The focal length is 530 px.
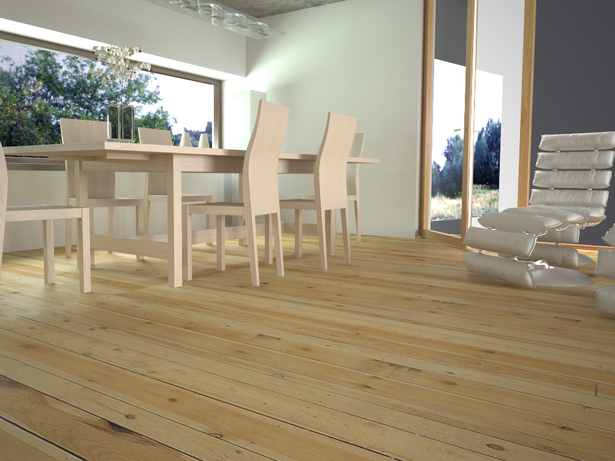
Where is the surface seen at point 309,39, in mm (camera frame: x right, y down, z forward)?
(23, -1926, 5847)

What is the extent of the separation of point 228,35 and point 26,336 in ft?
15.8

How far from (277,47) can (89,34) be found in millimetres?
2159

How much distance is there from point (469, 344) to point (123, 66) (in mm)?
2325

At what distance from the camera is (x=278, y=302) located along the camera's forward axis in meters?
2.55

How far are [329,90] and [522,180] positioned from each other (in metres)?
2.19

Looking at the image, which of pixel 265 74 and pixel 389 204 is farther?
pixel 265 74

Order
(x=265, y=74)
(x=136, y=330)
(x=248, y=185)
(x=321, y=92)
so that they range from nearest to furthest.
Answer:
(x=136, y=330) < (x=248, y=185) < (x=321, y=92) < (x=265, y=74)

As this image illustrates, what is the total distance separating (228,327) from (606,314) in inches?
63.9

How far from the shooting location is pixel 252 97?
230 inches

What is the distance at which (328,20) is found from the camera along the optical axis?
224 inches

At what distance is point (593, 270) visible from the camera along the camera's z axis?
11.6 feet

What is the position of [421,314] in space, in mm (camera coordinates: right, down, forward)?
(505, 443, 2349)

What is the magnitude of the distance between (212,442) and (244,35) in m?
5.77

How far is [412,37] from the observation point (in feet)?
17.0

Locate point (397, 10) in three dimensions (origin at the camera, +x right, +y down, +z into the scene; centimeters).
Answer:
(89, -202, 526)

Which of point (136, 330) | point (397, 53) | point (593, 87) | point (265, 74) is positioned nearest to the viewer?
point (136, 330)

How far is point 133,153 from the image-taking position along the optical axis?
2858 millimetres

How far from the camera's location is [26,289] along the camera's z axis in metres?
2.80

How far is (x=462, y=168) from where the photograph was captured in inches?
178

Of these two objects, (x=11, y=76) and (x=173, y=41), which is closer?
(x=11, y=76)

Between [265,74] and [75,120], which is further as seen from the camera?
[265,74]

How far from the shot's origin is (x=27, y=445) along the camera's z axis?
46.9 inches
